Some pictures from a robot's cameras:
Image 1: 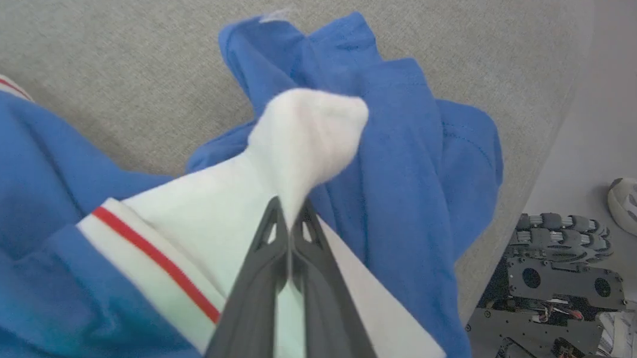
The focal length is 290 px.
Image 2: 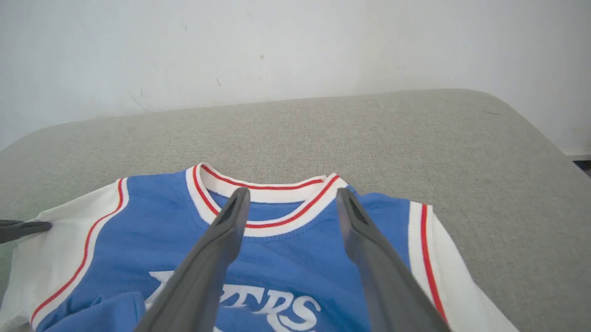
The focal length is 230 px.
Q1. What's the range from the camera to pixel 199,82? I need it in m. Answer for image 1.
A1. 0.165m

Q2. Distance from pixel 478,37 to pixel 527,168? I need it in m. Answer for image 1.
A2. 0.107m

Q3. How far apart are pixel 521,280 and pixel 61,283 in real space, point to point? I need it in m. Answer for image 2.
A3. 0.397m

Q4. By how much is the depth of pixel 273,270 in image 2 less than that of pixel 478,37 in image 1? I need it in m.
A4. 0.044m

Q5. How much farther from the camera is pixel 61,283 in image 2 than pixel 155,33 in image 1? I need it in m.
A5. 0.029m

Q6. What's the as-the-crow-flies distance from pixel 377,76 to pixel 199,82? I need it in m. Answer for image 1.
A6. 0.104m

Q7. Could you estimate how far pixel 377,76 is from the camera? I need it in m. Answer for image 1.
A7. 0.171m

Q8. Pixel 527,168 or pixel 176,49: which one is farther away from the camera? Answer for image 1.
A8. Pixel 527,168

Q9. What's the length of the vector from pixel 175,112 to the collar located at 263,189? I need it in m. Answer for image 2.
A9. 0.335m

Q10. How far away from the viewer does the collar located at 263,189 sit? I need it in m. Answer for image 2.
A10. 0.253m

